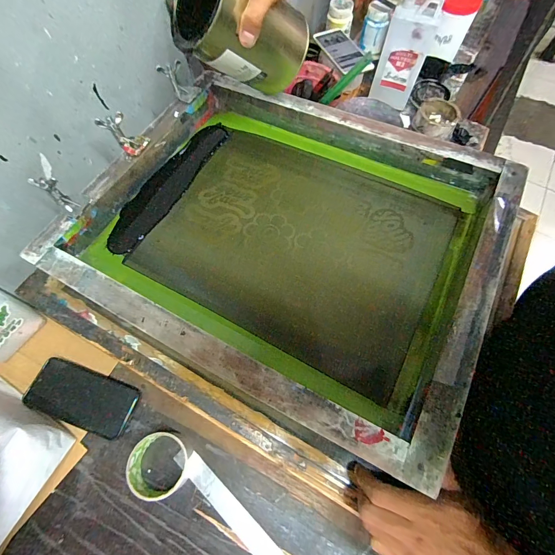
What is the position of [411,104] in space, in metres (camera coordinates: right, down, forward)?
(0.336, -0.435, 0.807)

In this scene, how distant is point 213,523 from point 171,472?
0.304ft

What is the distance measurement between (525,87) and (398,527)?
266.4 centimetres

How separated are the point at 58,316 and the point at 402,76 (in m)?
0.822

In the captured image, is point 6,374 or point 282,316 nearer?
point 282,316

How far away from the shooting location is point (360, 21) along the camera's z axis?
0.931 metres

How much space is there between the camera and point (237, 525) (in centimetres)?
45.9

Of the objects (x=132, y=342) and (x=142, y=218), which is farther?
(x=142, y=218)

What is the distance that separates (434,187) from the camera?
1.497ft

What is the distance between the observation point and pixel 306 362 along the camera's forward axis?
1.173 ft

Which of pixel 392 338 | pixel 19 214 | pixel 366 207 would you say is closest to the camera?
pixel 392 338

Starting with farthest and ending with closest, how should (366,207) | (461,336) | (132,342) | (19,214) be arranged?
(19,214) > (366,207) > (132,342) > (461,336)

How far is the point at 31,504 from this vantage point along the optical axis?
423 mm

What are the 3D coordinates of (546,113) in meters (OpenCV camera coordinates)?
(1.616, -0.987, 1.934)

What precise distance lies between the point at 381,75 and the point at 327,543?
0.911m

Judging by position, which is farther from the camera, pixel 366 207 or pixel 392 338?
pixel 366 207

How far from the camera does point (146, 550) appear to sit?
17.60 inches

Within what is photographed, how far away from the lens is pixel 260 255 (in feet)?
1.378

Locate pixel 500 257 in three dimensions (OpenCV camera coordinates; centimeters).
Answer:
(25.0, -2.3, 35.9)

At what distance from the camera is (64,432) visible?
1.586 feet

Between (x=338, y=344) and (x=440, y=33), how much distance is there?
859mm

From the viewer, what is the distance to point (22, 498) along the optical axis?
406 millimetres

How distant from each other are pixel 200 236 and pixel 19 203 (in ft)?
0.985
